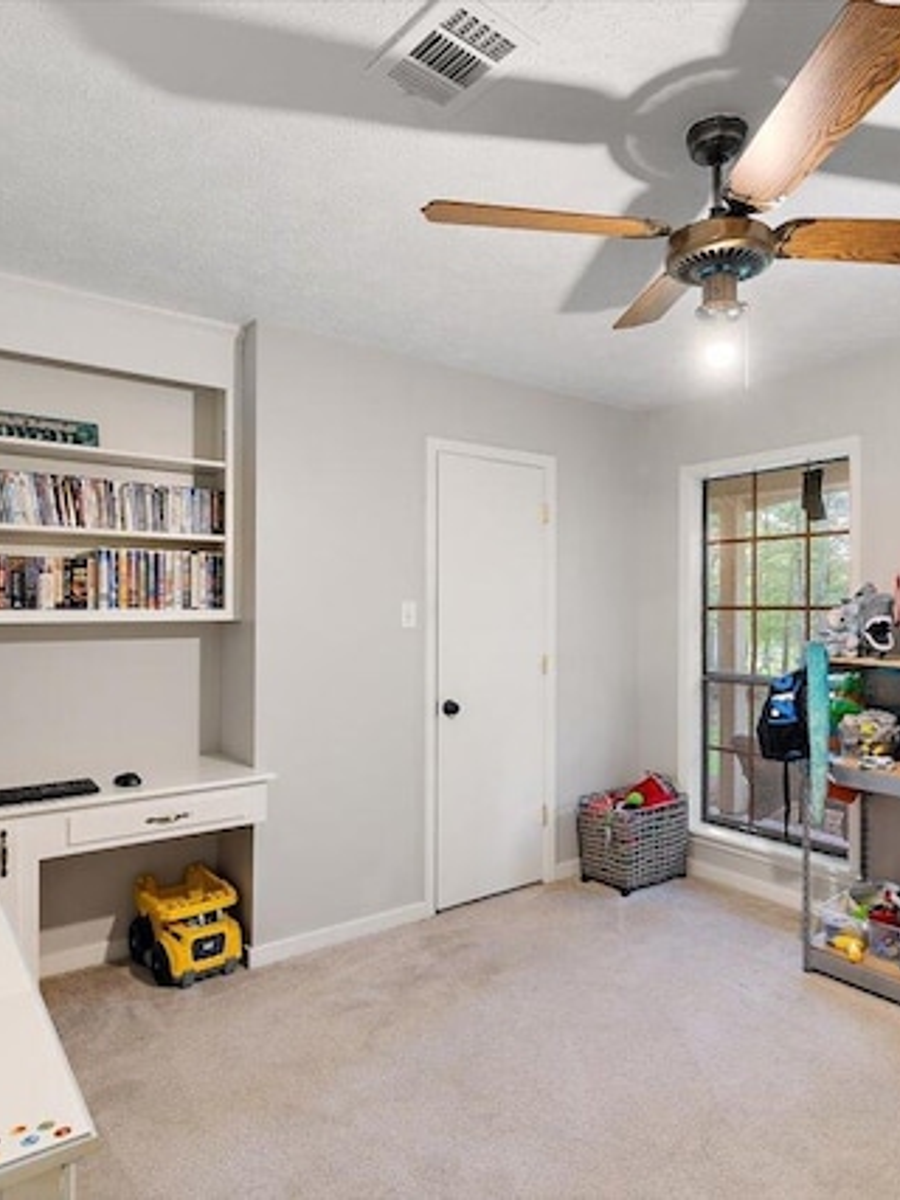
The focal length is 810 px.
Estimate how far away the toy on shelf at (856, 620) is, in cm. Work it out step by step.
Endpoints: (817, 630), (896, 630)
Actual size ~ 30.9 cm
Size in the image = 896 - 817 = 79 px
Depth = focal length * actual size / size in the image = 810 * 30.9 / 79 = 316.8 cm
